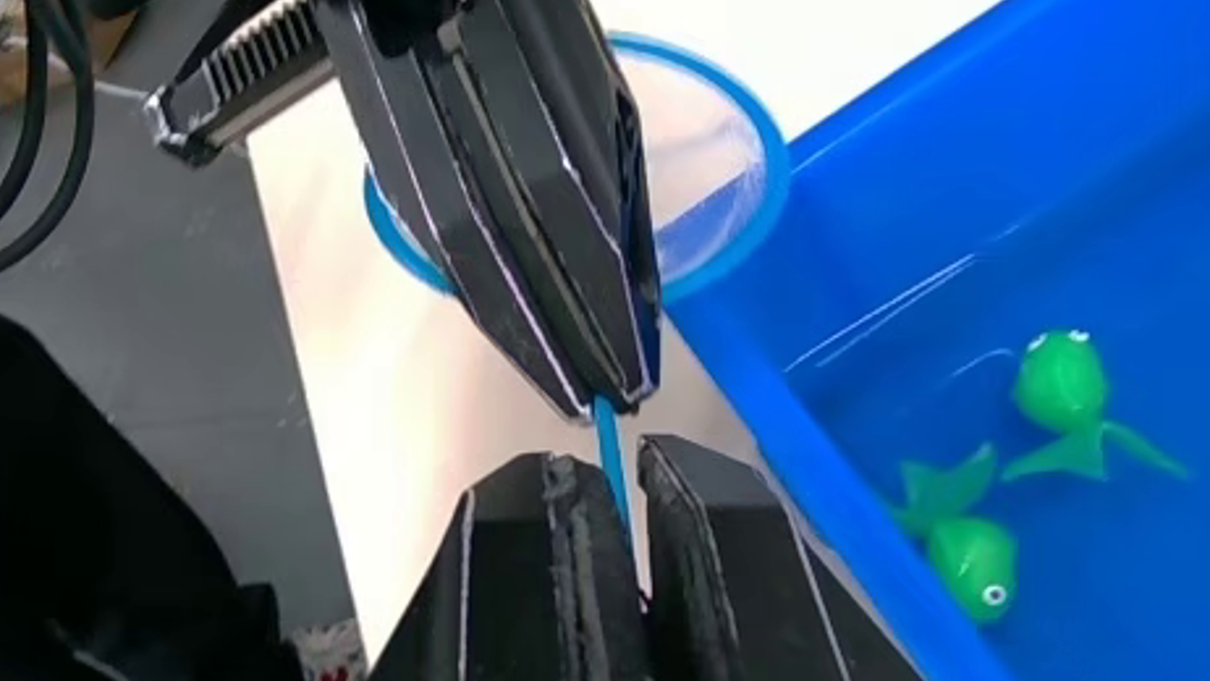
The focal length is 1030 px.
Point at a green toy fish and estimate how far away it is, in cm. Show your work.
Position in the image: (1062, 388)
Endpoints: (1094, 346), (1096, 477)
Apparent size = √((1096 − 1094)² + (477 − 346)²) = 131 px
Actual size ≈ 2.8 cm
Distance from the camera = focal length × actual size / apparent size = 1030 × 2.8 / 131 = 22.0 cm
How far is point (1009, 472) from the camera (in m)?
0.221
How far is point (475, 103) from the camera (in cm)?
13.3
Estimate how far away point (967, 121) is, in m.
0.224
